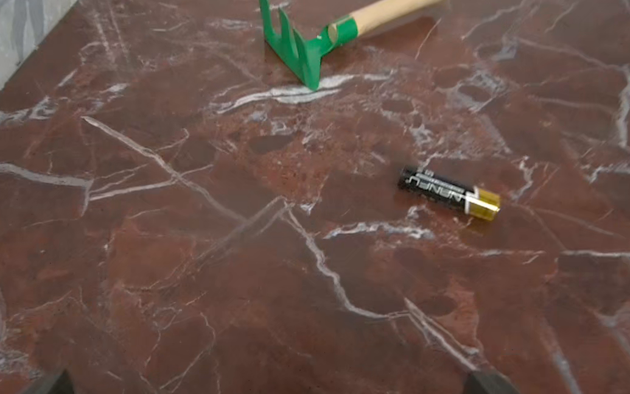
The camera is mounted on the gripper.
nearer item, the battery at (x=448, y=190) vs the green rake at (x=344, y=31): battery
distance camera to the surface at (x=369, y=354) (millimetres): 187
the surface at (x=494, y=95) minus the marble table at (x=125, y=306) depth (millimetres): 99
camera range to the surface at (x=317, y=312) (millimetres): 196
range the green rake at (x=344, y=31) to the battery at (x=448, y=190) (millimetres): 142
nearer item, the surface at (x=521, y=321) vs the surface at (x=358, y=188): surface at (x=521, y=321)
